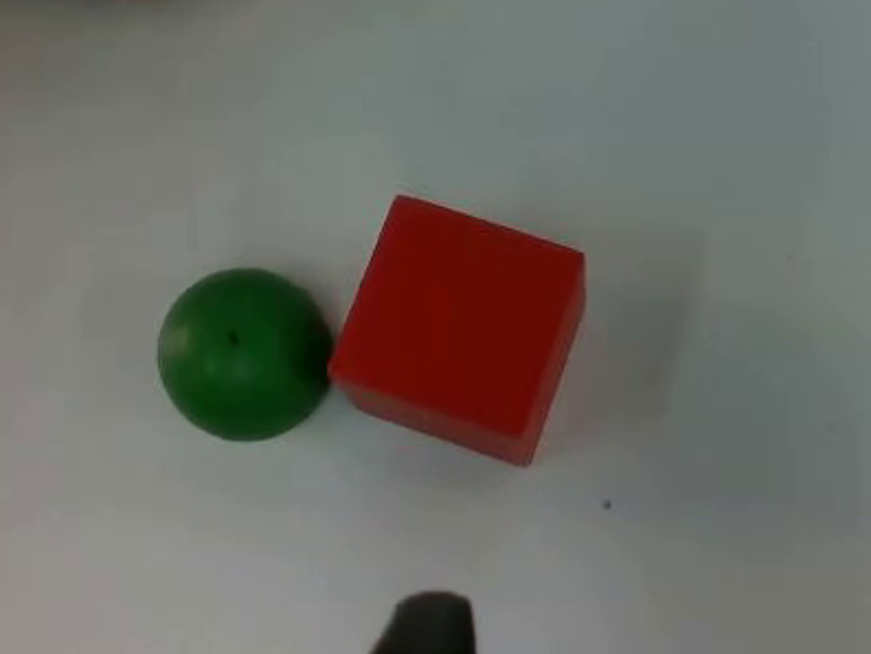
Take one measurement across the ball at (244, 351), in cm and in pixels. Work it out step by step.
True span ≈ 4.4 cm
Edges: (244, 268), (244, 442)
Span in the image = 442 - 268 = 174 px
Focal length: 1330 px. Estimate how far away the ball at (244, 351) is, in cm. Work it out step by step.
Depth = focal length · true span / span in the image = 1330 · 4.4 / 174 = 33.6 cm
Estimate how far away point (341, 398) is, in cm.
36.4
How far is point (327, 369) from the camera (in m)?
0.344
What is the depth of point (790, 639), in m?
0.345
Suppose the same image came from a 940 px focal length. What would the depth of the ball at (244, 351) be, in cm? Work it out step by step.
Depth = focal length · true span / span in the image = 940 · 4.4 / 174 = 23.8 cm
